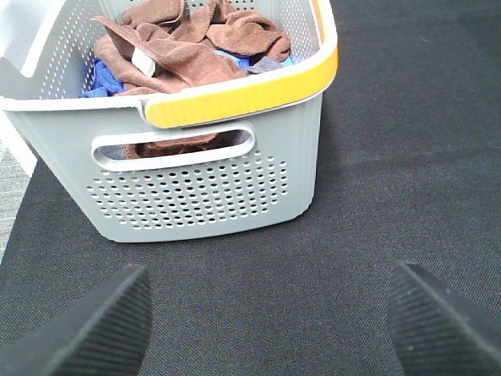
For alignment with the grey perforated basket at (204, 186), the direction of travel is left.
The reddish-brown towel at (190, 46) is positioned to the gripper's left.
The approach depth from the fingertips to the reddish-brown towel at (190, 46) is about 36.1 centimeters.
